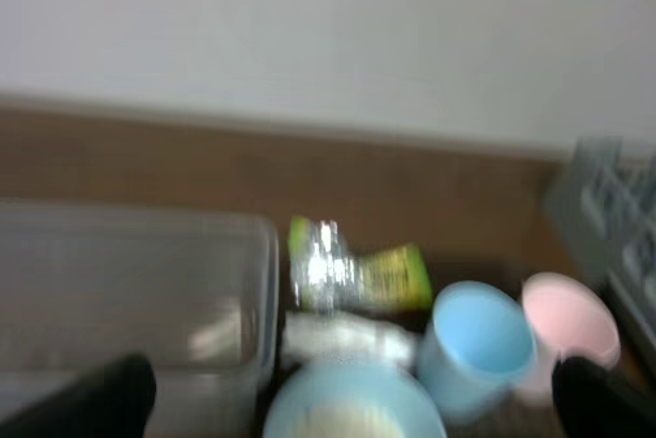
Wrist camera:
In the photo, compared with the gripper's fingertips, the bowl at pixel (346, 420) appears lower.
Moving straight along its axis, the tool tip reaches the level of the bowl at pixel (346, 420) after 0.14 m.
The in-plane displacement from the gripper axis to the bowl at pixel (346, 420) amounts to 0.01 m to the left and 0.19 m down.
